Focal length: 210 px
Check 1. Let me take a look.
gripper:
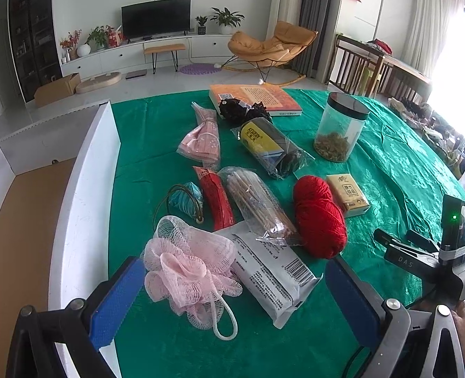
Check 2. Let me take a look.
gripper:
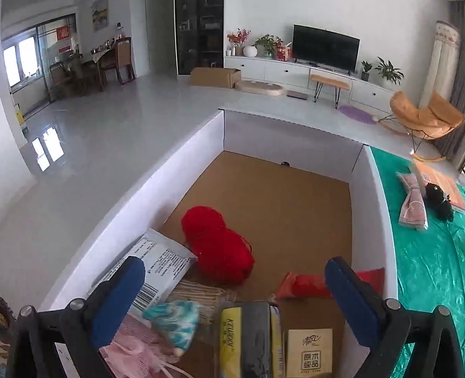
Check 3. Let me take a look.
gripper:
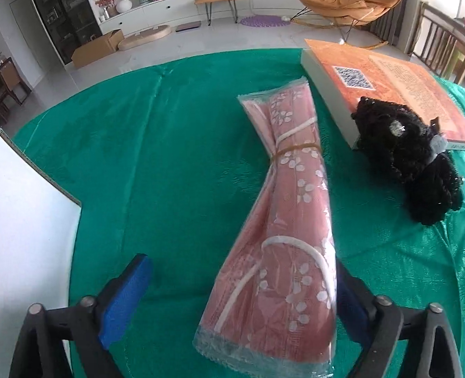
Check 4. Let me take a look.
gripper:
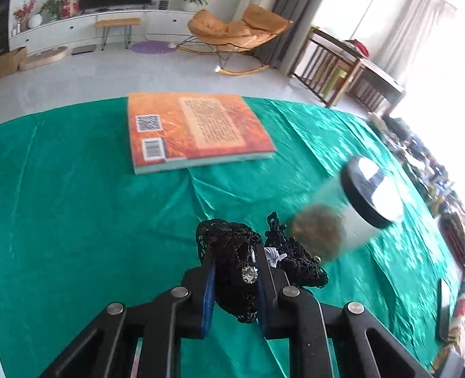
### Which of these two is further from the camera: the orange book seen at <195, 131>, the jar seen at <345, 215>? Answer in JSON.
{"result": "orange book"}

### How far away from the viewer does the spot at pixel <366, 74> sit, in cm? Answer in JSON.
{"result_cm": 239.9}

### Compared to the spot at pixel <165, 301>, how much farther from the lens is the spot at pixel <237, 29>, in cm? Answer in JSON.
{"result_cm": 129.9}

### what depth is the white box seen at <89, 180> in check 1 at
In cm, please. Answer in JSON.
{"result_cm": 21.3}

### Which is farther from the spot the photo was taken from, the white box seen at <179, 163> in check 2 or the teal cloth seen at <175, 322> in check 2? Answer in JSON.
{"result": "white box"}

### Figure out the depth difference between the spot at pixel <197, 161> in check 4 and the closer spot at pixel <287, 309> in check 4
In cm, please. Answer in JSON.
{"result_cm": 20.0}

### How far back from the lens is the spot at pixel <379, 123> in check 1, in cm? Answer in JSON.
{"result_cm": 55.4}

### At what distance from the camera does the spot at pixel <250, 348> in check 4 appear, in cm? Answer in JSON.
{"result_cm": 16.2}

